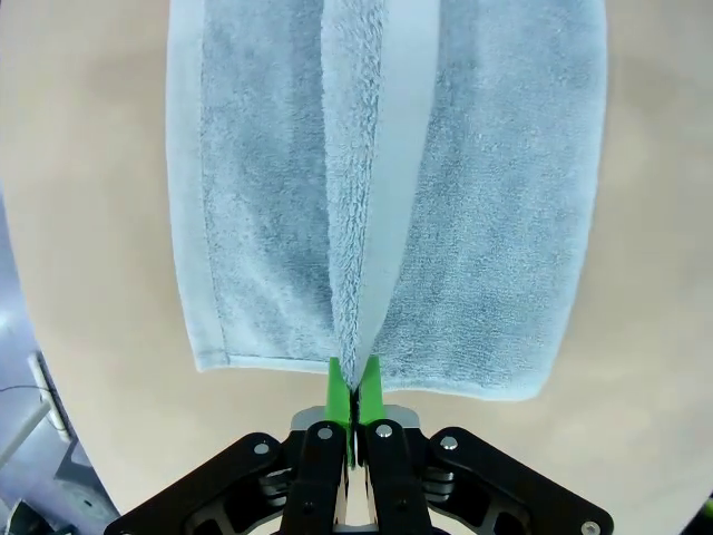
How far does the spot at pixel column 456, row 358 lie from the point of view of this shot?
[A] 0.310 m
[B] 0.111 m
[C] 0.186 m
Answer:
C
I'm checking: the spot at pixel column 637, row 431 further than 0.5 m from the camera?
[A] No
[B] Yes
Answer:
A
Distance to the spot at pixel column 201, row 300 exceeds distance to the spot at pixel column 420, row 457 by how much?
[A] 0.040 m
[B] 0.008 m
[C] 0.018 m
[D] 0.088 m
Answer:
D
